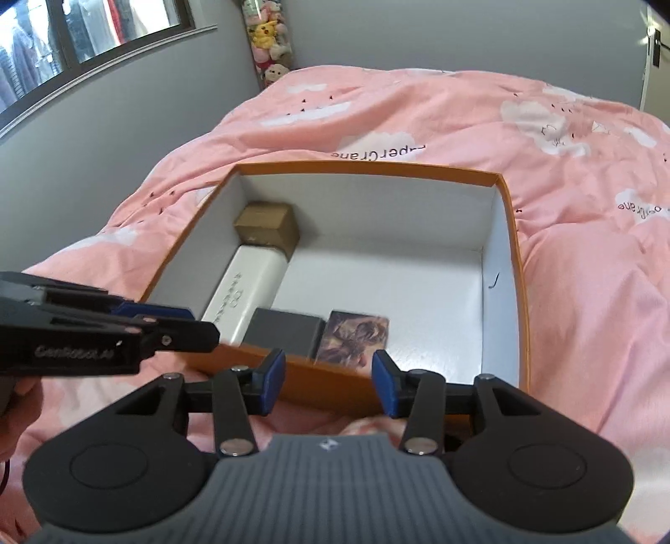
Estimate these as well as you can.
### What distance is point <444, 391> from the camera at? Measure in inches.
Looks like 3.2 in.

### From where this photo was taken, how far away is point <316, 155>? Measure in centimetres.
The depth is 52.0 cm.

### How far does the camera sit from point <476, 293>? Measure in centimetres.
Somewhere near 31.1 cm.

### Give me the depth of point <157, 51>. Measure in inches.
I'd estimate 43.9 in.

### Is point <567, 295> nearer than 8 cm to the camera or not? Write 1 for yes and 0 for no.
0

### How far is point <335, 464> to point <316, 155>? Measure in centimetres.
Roughly 53.4 cm.

